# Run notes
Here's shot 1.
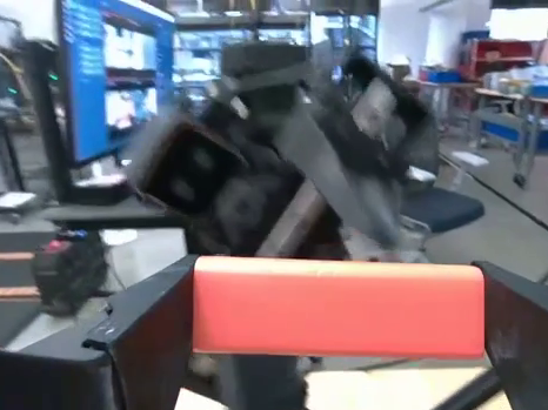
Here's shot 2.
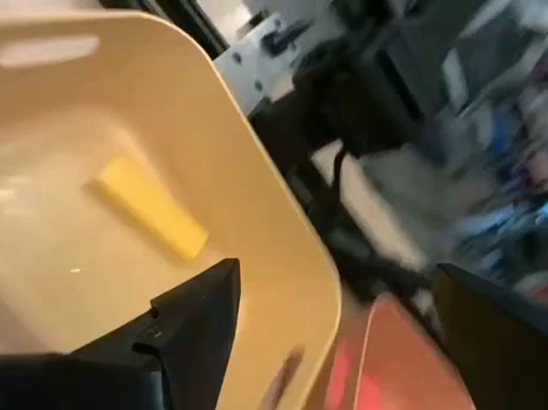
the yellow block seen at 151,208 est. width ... 2.5 centimetres.
